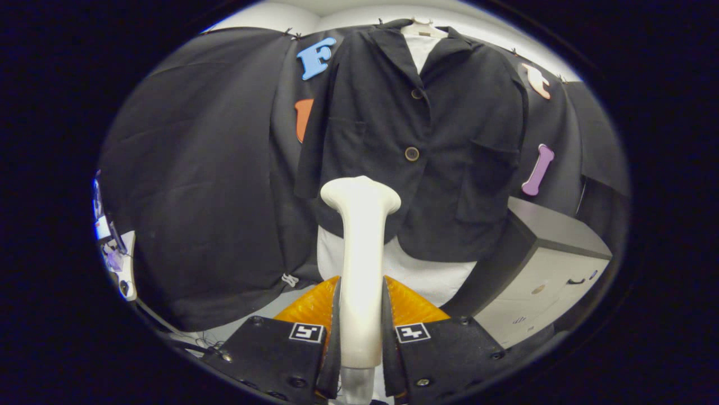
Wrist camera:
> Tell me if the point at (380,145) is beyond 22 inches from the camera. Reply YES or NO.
NO
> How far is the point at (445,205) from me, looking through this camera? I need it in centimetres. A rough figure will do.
28 centimetres
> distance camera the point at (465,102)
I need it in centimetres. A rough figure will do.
23 centimetres
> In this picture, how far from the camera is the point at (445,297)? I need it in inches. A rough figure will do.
13 inches
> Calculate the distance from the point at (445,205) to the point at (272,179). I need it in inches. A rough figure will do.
38 inches
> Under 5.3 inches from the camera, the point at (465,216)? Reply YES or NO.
NO
